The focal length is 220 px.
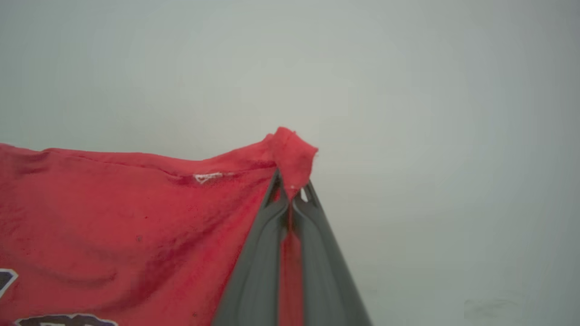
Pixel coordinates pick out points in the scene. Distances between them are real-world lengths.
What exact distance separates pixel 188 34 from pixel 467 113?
0.417 metres

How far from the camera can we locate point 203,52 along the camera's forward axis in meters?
0.343

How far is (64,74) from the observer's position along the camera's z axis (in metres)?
0.426

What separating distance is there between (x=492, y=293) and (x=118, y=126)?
0.738 meters

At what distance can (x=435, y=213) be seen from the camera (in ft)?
1.072

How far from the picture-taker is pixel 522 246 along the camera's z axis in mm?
305

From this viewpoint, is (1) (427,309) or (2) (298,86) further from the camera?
(1) (427,309)

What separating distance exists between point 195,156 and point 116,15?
0.271 meters

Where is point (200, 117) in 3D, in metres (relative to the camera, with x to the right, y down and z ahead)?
(-0.150, -0.071, 0.378)

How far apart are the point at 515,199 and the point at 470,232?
0.075m

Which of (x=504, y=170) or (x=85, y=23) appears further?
(x=85, y=23)

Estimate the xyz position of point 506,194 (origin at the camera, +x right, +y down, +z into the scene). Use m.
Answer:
(0.302, 0.049, 0.291)

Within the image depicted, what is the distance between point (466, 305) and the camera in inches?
14.24

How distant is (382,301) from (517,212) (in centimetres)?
26.6

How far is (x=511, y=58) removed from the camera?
0.278 meters

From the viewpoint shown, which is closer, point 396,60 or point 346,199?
point 396,60

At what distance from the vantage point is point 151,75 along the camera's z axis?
0.378 metres

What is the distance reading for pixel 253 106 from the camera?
1.144 feet

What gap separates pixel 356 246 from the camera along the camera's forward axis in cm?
38.1

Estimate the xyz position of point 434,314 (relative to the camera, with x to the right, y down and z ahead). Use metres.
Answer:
(0.267, 0.286, 0.384)

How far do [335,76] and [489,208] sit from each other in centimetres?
29.0
